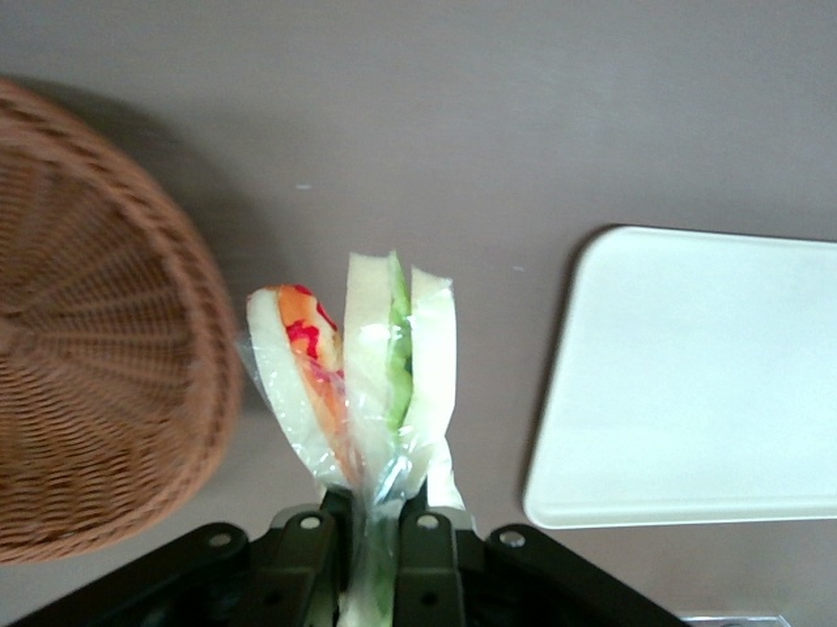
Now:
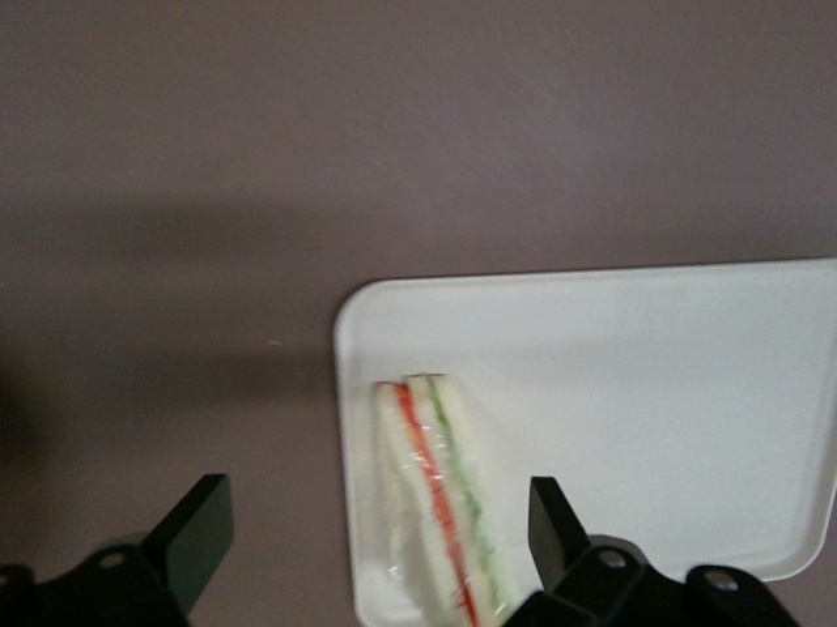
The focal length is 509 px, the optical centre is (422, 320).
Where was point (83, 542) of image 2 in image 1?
hidden
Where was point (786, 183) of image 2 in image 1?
out of view
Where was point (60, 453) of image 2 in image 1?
hidden
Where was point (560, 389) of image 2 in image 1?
[731, 336]
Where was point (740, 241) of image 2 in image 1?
out of view
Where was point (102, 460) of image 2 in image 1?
hidden
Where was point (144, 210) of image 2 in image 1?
[447, 135]
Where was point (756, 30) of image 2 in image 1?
out of view
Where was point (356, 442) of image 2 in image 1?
[561, 360]
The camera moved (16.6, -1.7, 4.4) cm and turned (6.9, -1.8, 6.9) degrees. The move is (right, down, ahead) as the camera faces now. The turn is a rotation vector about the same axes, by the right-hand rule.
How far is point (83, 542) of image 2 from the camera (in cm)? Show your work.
Same point in image 1: hidden, so can't triangulate
Depth ≈ 32.0 cm
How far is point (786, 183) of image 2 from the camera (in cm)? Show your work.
Same point in image 1: out of view, so can't triangulate
Depth ≈ 33.0 cm
